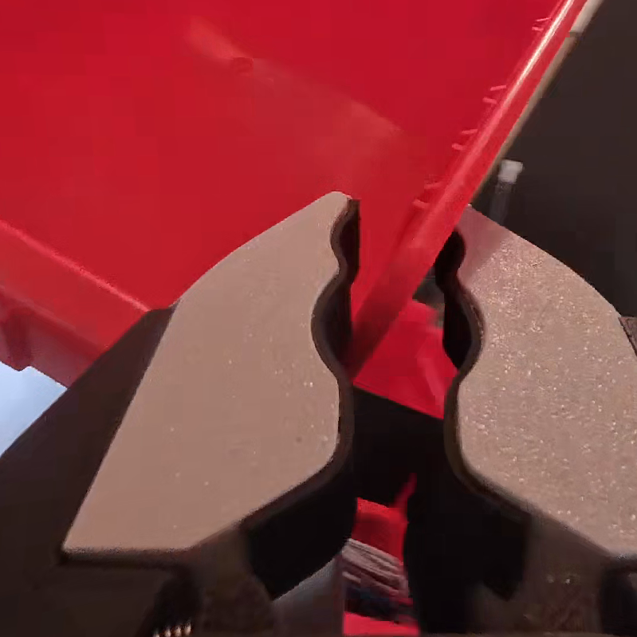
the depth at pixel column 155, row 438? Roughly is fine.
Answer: roughly 8 centimeters
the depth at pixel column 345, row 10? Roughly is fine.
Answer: roughly 29 centimeters
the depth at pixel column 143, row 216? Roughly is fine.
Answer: roughly 21 centimeters
